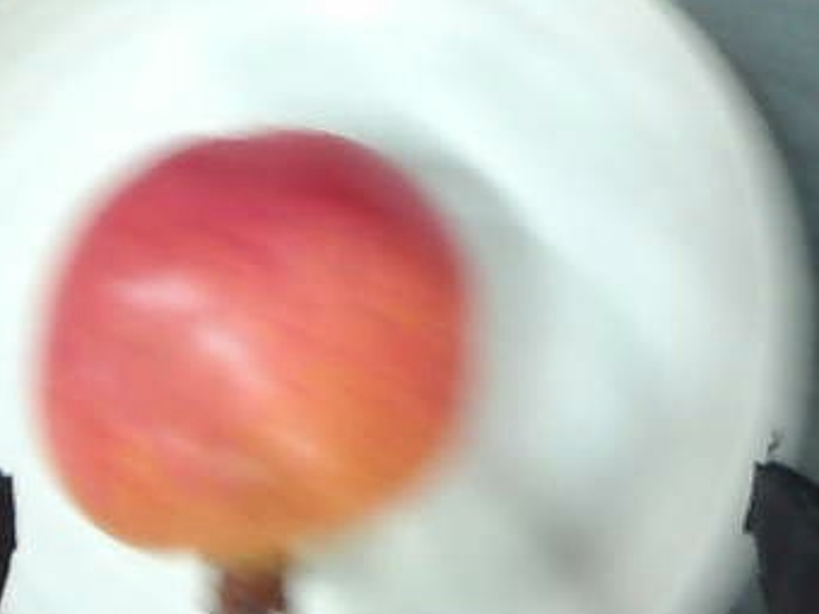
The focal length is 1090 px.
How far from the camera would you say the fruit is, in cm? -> Around 17.7 centimetres
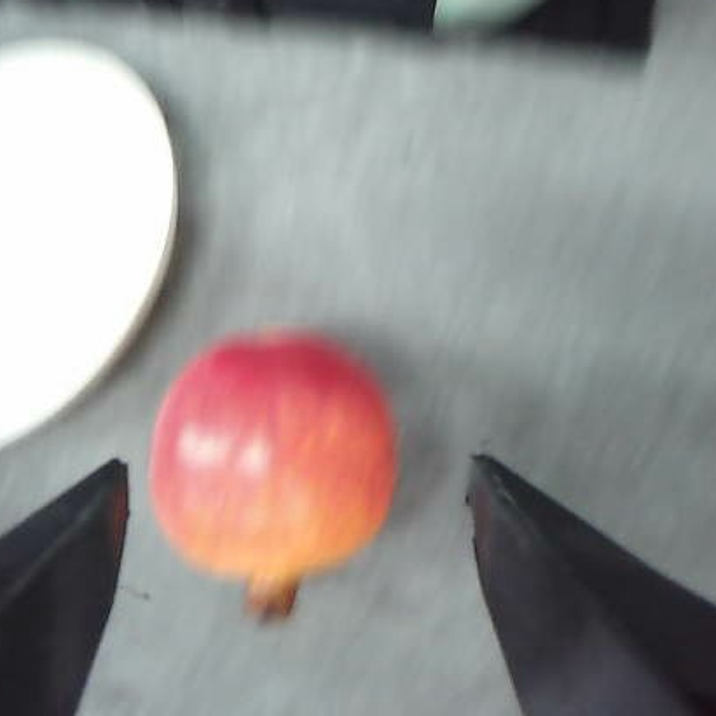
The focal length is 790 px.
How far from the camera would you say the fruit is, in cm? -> Around 21.8 centimetres
